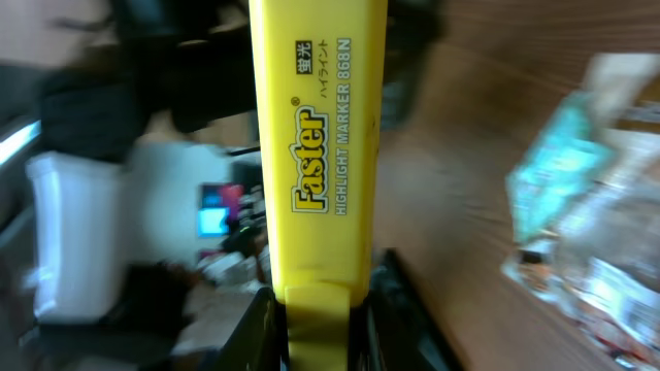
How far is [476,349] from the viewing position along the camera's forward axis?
0.418 m

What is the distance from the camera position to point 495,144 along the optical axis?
41.0 cm

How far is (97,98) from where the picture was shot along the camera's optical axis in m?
0.199

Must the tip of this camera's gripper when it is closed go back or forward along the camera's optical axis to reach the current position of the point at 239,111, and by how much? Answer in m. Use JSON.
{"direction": "forward", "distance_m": 0.155}

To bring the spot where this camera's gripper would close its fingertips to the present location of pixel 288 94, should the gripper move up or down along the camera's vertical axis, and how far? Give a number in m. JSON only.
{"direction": "up", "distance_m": 0.052}

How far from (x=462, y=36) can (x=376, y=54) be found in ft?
1.624

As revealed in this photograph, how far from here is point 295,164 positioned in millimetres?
70

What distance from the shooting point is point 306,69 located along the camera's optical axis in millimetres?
64

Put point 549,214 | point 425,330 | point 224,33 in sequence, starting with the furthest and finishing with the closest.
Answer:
point 425,330 > point 549,214 > point 224,33

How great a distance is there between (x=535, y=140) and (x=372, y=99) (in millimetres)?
362

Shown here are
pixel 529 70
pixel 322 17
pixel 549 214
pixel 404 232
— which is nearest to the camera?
pixel 322 17

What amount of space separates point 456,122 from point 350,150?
46.0 cm

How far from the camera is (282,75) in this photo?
0.210ft

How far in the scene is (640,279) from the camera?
0.234 metres

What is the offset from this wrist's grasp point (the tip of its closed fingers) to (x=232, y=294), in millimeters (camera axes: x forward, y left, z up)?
(297, 110, -94)

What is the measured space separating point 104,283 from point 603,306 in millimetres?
412

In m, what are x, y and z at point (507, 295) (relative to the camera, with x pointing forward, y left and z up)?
(0.378, -0.206, -0.127)

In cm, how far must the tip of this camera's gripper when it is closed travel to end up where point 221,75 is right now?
18.1

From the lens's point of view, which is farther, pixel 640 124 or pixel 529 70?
pixel 529 70

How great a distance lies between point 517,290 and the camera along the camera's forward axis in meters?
0.367

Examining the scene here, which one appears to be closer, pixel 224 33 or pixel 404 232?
pixel 224 33

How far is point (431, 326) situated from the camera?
1.623 ft

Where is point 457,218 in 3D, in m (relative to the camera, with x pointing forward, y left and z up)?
(0.469, -0.183, -0.049)

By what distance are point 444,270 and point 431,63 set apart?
0.333 metres

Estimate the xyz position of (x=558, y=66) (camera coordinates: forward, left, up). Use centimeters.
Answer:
(33.6, -23.4, 11.9)

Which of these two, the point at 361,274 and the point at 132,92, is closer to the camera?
the point at 361,274

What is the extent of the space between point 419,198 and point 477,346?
0.771 feet
